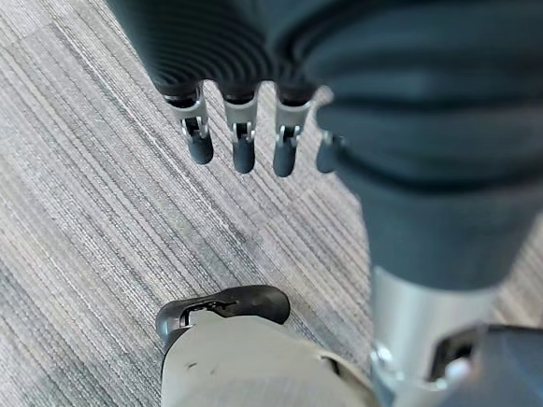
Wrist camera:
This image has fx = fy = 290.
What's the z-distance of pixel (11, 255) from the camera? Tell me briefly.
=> 48.7 cm from the camera.
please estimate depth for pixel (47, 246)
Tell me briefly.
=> 49.2 cm.
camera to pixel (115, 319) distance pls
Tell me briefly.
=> 48.0 cm, roughly.
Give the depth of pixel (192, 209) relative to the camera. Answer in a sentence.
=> That's 51.7 cm.
